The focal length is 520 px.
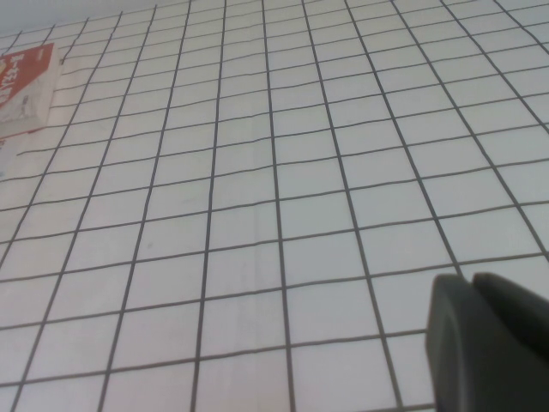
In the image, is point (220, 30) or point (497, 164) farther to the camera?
point (220, 30)

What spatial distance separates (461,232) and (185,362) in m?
0.172

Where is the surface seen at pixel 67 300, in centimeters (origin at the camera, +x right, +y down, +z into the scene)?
(-12.3, 5.5, 32.1)

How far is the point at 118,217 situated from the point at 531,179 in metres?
0.276

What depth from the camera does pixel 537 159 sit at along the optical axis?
1.112 ft

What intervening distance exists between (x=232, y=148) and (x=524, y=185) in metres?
0.211

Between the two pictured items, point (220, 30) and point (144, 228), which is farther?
point (220, 30)

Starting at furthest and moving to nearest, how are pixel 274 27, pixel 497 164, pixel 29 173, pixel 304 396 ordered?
1. pixel 274 27
2. pixel 29 173
3. pixel 497 164
4. pixel 304 396

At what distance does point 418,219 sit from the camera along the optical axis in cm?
31.7

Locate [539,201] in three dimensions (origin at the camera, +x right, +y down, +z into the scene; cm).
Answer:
(16.1, -0.6, 31.0)

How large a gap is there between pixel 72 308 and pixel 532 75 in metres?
0.380

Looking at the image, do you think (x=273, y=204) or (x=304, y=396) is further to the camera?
(x=273, y=204)

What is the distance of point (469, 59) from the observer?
44.9 cm

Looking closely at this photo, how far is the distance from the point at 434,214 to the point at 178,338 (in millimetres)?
168

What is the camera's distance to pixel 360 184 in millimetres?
352

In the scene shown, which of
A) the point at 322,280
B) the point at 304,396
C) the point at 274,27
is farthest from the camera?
the point at 274,27

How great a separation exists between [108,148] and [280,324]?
250 mm

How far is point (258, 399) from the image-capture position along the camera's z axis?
247 millimetres

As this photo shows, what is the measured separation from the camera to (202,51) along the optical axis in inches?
21.93

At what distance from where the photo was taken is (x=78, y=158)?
0.442 m

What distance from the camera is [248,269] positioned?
31.3 centimetres

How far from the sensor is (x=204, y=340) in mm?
279

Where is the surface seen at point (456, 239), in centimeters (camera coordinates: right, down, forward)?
(10.9, 1.6, 29.9)
